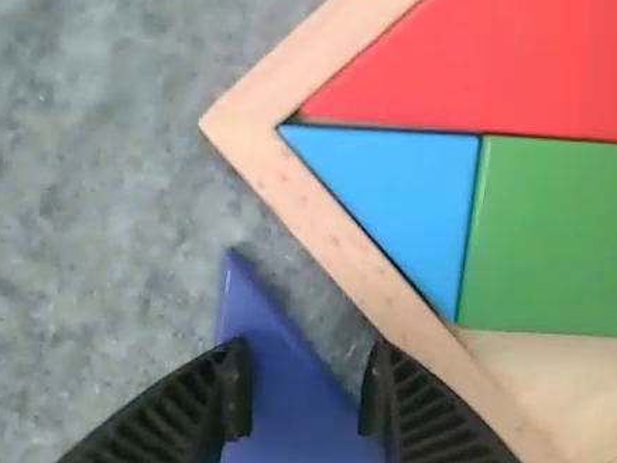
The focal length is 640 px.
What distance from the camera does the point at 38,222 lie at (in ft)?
0.40

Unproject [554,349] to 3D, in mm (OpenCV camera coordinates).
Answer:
(49, 24, 131)

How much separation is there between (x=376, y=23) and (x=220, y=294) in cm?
5.8

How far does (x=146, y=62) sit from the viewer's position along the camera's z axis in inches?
4.57

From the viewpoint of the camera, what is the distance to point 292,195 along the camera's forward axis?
0.12 meters

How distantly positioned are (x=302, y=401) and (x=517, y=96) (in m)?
0.07

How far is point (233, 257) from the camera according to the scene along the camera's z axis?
4.89 inches

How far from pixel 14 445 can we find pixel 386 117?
0.338 ft

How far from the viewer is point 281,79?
0.365 feet

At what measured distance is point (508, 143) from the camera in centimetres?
11.4

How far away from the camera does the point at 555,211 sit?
117mm

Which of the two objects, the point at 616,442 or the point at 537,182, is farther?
the point at 616,442

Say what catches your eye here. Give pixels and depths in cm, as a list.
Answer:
- light blue triangle (403, 196): 11.6 cm
- green square (572, 233): 11.8 cm
- big red triangle (544, 35): 11.1 cm
- dark blue triangle (304, 451): 13.2 cm

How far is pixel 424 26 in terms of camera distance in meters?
0.11

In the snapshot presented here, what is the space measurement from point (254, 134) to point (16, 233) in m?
0.05

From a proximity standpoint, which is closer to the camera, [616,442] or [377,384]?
[377,384]

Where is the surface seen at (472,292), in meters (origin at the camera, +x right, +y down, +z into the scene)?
(0.030, 0.011, 0.120)
